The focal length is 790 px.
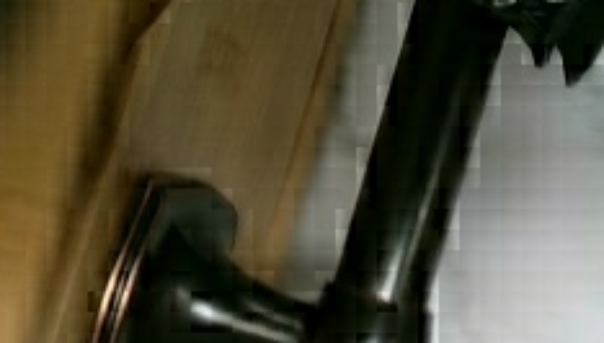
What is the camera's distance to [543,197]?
0.243 metres

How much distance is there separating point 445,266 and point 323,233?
4.2 cm

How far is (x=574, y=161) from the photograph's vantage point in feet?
0.791

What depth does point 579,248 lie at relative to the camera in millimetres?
238

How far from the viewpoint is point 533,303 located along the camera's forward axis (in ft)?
0.789

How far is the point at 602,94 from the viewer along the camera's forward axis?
0.790 feet

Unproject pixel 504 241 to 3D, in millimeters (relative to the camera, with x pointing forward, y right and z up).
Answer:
(245, 64, -22)

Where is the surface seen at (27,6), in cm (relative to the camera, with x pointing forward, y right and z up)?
(14.1, -4.5, 2.7)

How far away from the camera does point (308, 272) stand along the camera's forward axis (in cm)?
26.5

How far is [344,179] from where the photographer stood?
10.44 inches

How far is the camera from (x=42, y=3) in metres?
0.140

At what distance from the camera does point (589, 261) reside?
0.776 feet

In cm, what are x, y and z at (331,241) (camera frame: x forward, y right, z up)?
(26.4, 1.0, -2.3)
